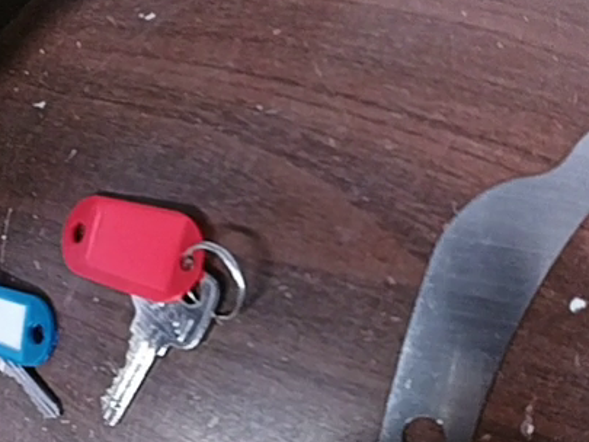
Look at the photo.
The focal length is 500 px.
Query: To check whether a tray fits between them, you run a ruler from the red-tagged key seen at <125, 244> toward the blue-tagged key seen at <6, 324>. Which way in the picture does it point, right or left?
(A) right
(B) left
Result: B
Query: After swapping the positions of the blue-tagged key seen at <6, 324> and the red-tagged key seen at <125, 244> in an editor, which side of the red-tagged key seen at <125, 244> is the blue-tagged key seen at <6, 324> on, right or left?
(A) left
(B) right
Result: B
